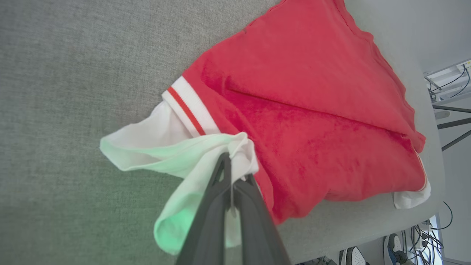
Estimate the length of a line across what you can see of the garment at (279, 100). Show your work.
True span ≈ 19.7 cm
Endpoints: (235, 34), (345, 200)
Span in pixels = √((345 − 235)² + (200 − 34)²) = 199 px
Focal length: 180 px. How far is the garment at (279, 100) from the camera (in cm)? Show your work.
Distance from the camera = focal length × true span / span in pixels = 180 × 19.7 / 199 = 17.8 cm
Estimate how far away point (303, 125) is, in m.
0.179
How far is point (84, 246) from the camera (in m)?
0.105
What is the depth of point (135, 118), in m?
0.119
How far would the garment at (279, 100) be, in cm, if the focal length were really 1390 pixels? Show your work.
Distance from the camera = focal length × true span / span in pixels = 1390 × 19.7 / 199 = 137.6 cm
